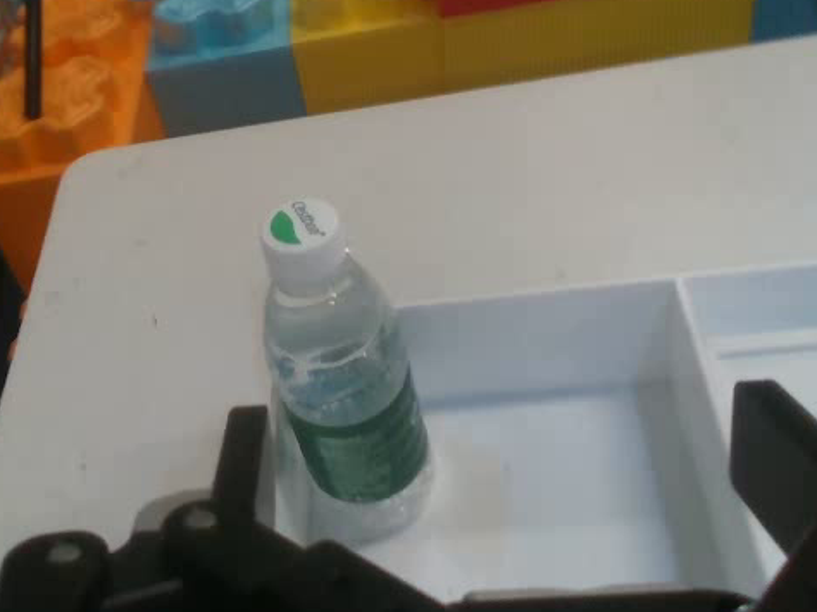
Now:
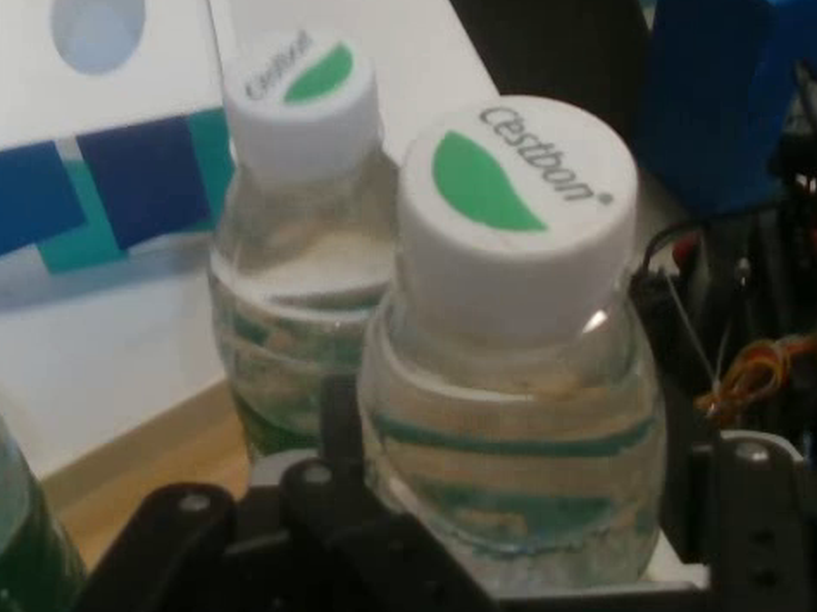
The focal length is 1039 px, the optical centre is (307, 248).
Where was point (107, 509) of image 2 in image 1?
out of view
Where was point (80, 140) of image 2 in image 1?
out of view
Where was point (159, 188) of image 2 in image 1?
out of view
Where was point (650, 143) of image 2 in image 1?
out of view
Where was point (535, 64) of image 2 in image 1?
out of view
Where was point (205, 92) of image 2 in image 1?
out of view
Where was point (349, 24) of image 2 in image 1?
out of view
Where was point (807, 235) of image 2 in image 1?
out of view
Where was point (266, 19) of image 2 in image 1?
out of view
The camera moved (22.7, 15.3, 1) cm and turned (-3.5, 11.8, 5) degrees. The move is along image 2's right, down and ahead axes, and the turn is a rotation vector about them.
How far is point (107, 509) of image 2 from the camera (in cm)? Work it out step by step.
In image 1: out of view, so can't triangulate
Depth by eye ≈ 36.9 cm
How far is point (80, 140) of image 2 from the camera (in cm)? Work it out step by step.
In image 1: out of view, so can't triangulate
Depth by eye ≈ 38.7 cm
